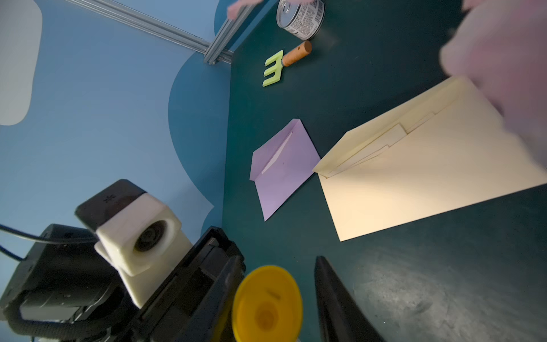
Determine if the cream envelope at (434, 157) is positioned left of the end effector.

nope

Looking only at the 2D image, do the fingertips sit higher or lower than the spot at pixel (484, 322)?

higher

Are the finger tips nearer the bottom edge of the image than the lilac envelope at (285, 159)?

yep

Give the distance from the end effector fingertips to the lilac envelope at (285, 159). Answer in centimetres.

about 33.9 centimetres

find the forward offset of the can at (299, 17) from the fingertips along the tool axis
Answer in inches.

about 14.2 inches

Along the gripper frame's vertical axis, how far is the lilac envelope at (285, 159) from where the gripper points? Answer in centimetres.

down: 10.3 centimetres

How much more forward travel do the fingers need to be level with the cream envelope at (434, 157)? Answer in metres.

about 0.134 metres

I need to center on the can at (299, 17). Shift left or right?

right

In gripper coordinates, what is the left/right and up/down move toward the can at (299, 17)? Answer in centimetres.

right: 3.8 centimetres, up: 14.9 centimetres

